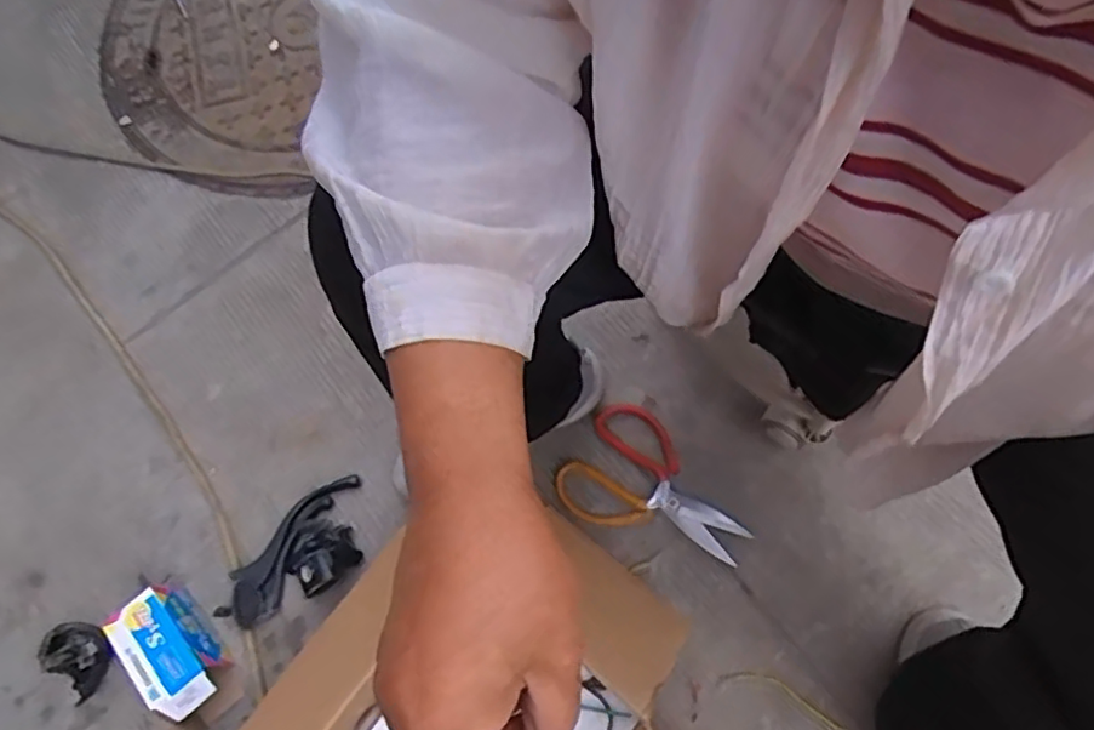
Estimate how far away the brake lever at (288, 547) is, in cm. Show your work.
Opposite edges: (216, 608), (361, 485)
Real size across the line of sight ≈ 19.9 cm
Apparent size = sqrt((361 - 216)^2 + (608 - 485)^2) = 190 px
Focal length ≈ 730 px
Depth = focal length * real size / apparent size = 730 * 19.9 / 190 = 76.5 cm
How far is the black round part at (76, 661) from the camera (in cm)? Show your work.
Opposite edges: (47, 632), (98, 688)
Real size across the line of sight ≈ 7.9 cm
Apparent size = sqrt((98 - 47)^2 + (688 - 632)^2) = 76 px
Depth = focal length * real size / apparent size = 730 * 7.9 / 76 = 75.9 cm
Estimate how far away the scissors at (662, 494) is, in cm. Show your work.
Opposite edges: (577, 460), (736, 567)
Real size across the line of sight ≈ 20.3 cm
Apparent size = sqrt((736 - 577)^2 + (567 - 460)^2) = 192 px
Depth = focal length * real size / apparent size = 730 * 20.3 / 192 = 77.2 cm
